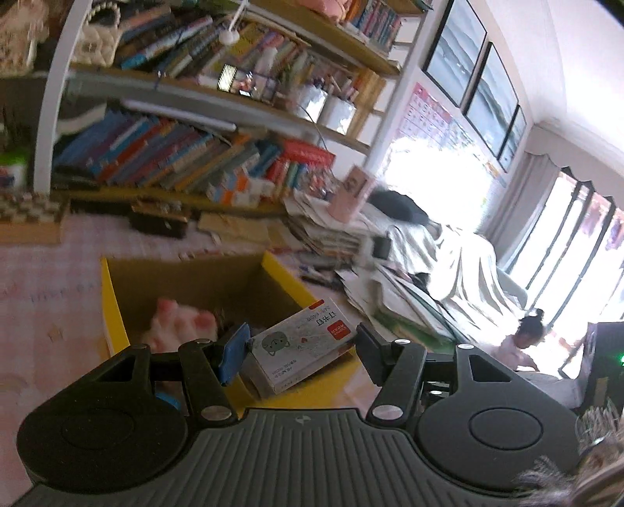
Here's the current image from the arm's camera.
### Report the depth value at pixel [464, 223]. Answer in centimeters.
Pixel [464, 223] has a depth from the camera of 248.1 centimeters.

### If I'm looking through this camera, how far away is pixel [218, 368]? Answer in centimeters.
The estimated depth of pixel [218, 368] from the camera is 9.7 centimeters.

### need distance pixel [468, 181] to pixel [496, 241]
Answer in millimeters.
Pixel [496, 241] lies at a distance from pixel [468, 181] of about 1562 millimeters.

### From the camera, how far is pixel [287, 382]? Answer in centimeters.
The camera is separated from pixel [287, 382] by 13.2 centimeters.

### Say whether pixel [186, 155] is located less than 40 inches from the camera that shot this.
yep

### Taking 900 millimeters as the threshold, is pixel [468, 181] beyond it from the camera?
yep

